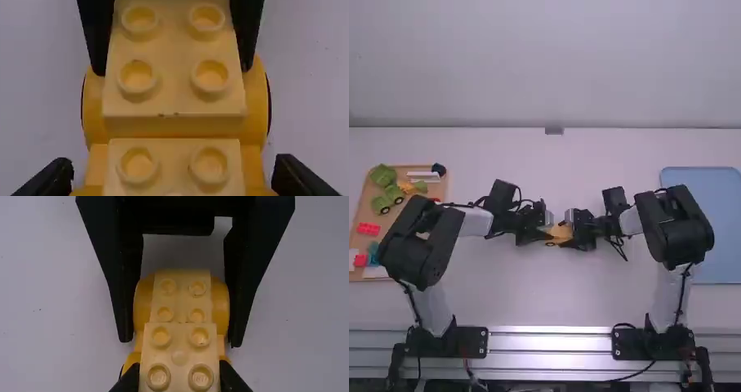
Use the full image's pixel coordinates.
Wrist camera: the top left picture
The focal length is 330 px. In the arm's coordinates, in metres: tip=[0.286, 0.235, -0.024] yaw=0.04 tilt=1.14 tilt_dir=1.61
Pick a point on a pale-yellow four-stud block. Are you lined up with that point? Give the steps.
Pale-yellow four-stud block: pixel (172, 90)
Going straight down, the gripper lands at: (177, 175)
Error right in the image ≈ -0.002 m
Error up in the image ≈ 0.010 m
Image right, in the arm's axes = (cos(yaw), sin(yaw)) = (cos(0.04), sin(0.04)) = (0.999, 0.040)
Image up, in the arm's axes = (-sin(yaw), cos(yaw)) = (-0.040, 0.999)
Move = error right · image right + error up · image up = -0.002 · (0.999, 0.040) + 0.010 · (-0.040, 0.999) = (-0.002, 0.010) m
Target = tip + move = (0.286, 0.235) + (-0.002, 0.010) = (0.284, 0.245) m
Distance to move = √((-0.002)² + 0.010²) = 0.010 m
Lined up (within 0.02 m)? 0.010 < 0.02, so yes
